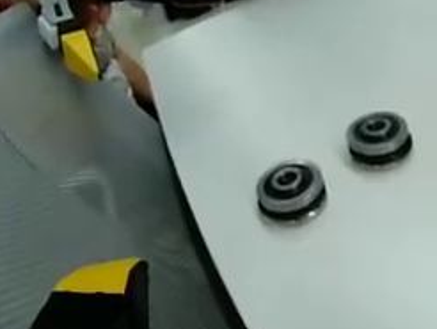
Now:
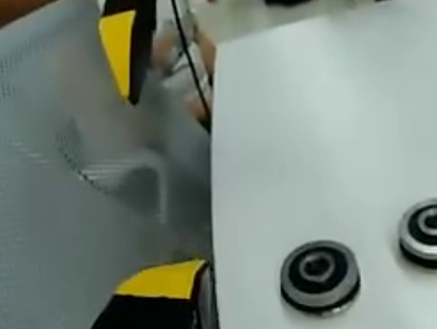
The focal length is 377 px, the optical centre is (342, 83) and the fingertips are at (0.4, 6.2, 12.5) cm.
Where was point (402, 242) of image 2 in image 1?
[351, 147]
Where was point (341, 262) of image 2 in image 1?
[307, 172]
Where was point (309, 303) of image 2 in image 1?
[285, 209]
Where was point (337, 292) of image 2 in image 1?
[307, 195]
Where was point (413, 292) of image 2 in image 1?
[367, 187]
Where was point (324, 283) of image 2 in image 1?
[294, 190]
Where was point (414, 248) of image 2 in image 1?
[361, 149]
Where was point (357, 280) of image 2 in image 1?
[323, 184]
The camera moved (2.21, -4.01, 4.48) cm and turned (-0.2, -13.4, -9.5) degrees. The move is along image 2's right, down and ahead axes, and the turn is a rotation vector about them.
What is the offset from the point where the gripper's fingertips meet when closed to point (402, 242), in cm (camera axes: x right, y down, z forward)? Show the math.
Same point in image 1: (351, 147)
Lens distortion: too large to triangulate
Estimated depth: about 19.0 cm
Right of the camera: about 3.3 cm
Down from the camera: about 8.6 cm
From the fingertips = (right, down, depth) - fingertips = (3.3, 8.6, 19.0) - (0.4, 6.2, 12.5) = (2.9, 2.4, 6.5) cm
Between the fingers? no
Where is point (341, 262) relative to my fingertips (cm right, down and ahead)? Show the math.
Same point in image 1: (307, 172)
Lens distortion: too large to triangulate
Estimated depth: about 18.0 cm
Right of the camera: about 0.0 cm
Down from the camera: about 9.3 cm
From the fingertips = (right, down, depth) - fingertips = (0.0, 9.3, 18.0) - (0.4, 6.2, 12.5) = (-0.4, 3.1, 5.5) cm
Between the fingers? no
